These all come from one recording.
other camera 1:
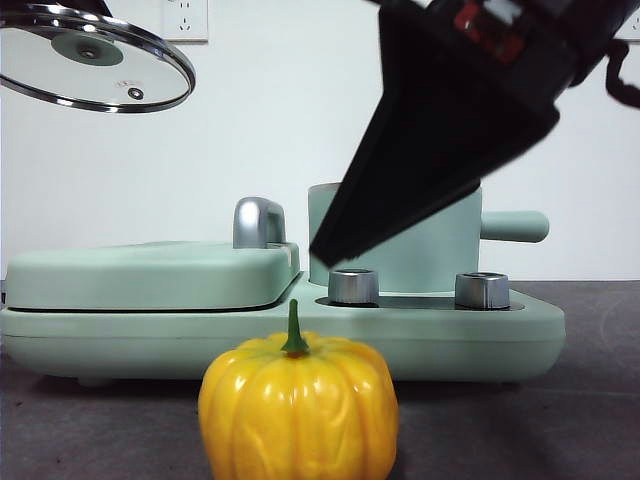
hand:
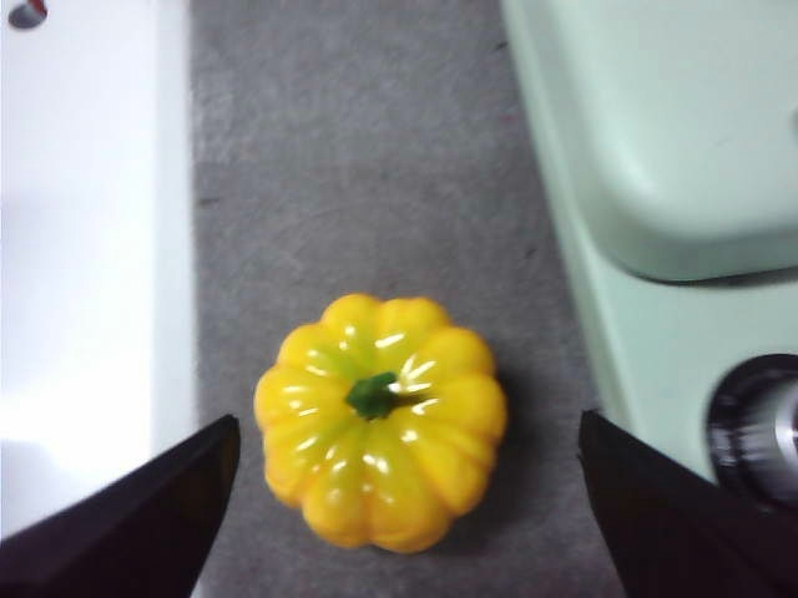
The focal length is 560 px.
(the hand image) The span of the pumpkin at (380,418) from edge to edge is 0.076 m.
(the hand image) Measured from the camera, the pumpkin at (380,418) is 0.163 m away.
